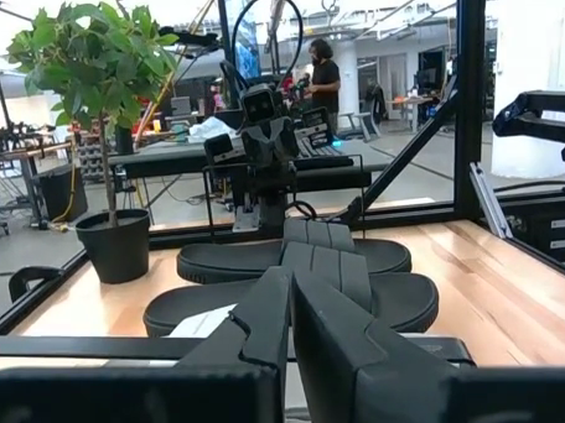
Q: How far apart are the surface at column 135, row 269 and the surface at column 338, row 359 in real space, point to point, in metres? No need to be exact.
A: 0.64 metres
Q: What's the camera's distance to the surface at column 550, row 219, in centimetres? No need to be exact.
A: 79 centimetres
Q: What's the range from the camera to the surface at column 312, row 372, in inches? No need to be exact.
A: 3 inches
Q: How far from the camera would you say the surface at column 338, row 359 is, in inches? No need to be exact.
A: 3 inches
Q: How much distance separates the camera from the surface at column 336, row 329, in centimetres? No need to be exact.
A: 7 centimetres
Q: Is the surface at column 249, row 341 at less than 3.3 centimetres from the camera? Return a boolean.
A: False
